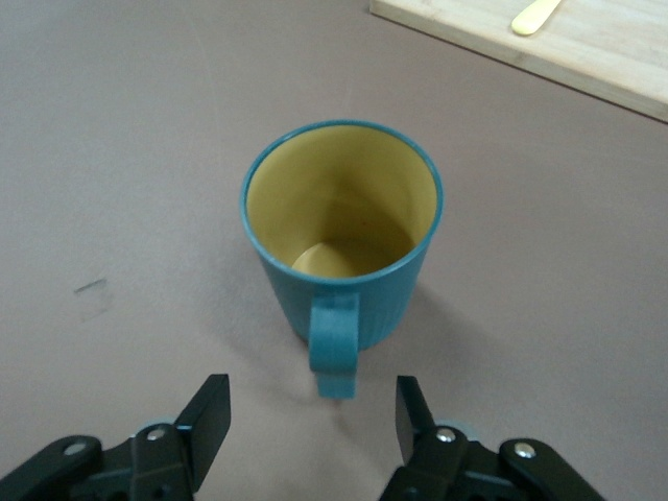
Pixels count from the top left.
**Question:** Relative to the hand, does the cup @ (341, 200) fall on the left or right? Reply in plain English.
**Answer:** Hmm, right.

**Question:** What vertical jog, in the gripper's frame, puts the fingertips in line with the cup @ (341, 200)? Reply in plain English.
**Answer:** It's 8.6 cm up.

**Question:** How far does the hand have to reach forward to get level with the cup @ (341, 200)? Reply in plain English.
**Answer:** It's 6.6 cm.

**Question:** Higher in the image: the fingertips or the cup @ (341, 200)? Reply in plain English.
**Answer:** In the image, the cup @ (341, 200) appears higher than the fingertips.

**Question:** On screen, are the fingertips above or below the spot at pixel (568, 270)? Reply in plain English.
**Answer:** In the photo, the fingertips are below the spot at pixel (568, 270).

